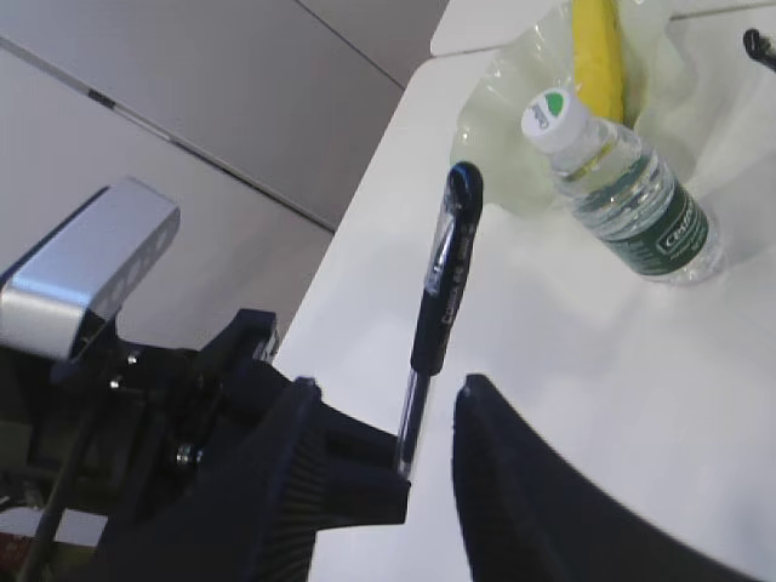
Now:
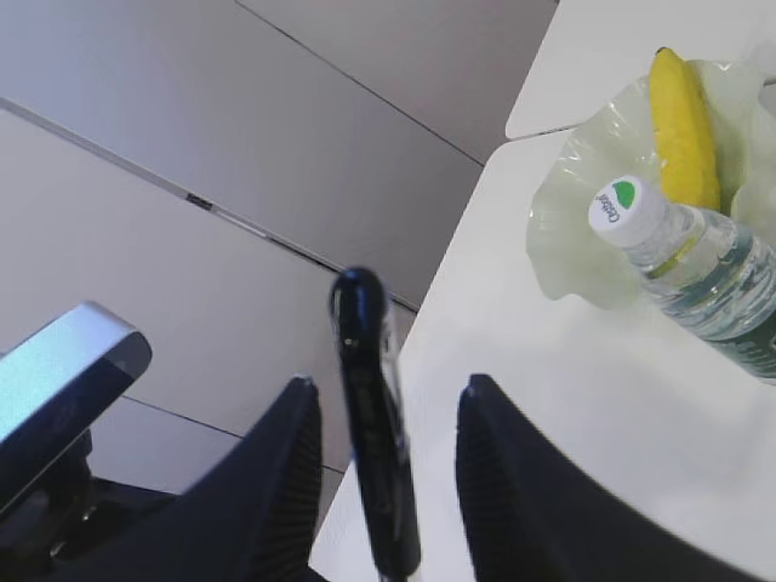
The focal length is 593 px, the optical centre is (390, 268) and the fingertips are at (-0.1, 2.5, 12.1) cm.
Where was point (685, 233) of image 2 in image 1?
[600, 143]
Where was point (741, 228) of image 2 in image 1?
[644, 142]
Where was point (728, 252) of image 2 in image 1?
[632, 162]
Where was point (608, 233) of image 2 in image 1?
[537, 139]
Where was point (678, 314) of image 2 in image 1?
[585, 216]
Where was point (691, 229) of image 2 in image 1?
[605, 141]
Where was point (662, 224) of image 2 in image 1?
[582, 135]
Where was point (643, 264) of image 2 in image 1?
[562, 170]
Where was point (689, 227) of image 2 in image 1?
[603, 138]
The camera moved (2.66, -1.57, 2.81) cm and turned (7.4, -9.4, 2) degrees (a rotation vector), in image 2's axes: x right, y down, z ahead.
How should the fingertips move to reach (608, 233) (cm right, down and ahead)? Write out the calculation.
Match in image 1: (537, 139)
Lens distortion: small
Corrected for the turn = (537, 139) rotated by (-7.4, 9.4, -2) degrees = (638, 206)
Disparity in x = 638 - 608 = 30 px
Pixels from centre = 638 - 390 = 248 px
Depth = (focal length × move right - pixels from centre × move ahead) / disparity = (593 × 2.66 - 248 × 2.81) / 30 = (1577.38 - 696.88) / 30 = 880.5 / 30 = 29.4 cm
Right of the camera = (x - centre x) × depth / focal length = (608 - 390) × 29.4 / 593 = 10.8 cm
Down from the camera = (y - centre y) × depth / focal length = (233 - 268) × 29.4 / 593 = -1.7 cm
Offset = (right, down, depth) - fingertips = (10.8, -1.7, 29.4) - (-0.1, 2.5, 12.1) = (10.9, -4.2, 17.3) cm
Between the fingers? no
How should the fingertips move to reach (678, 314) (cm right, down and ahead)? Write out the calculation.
Match in image 1: (585, 216)
Lens distortion: small
Corrected for the turn = (585, 216) rotated by (-7.4, 9.4, -2) degrees = (698, 283)
Disparity in y = 283 - 314 = -31 px
Pixels from centre = 283 - 268 = 15 px
Depth = (focal length × move down - pixels from centre × move ahead) / disparity = (593 × (-1.57) - 15 × 2.81) / (-31) = (-931.01 - 42.15) / (-31) = -973.16 / (-31) = 31.4 cm
Right of the camera ≈ 15.1 cm
Down from the camera ≈ 2.4 cm
Offset = (right, down, depth) - fingertips = (15.1, 2.4, 31.4) - (-0.1, 2.5, 12.1) = (15.2, -0.1, 19.3) cm
Between the fingers? no
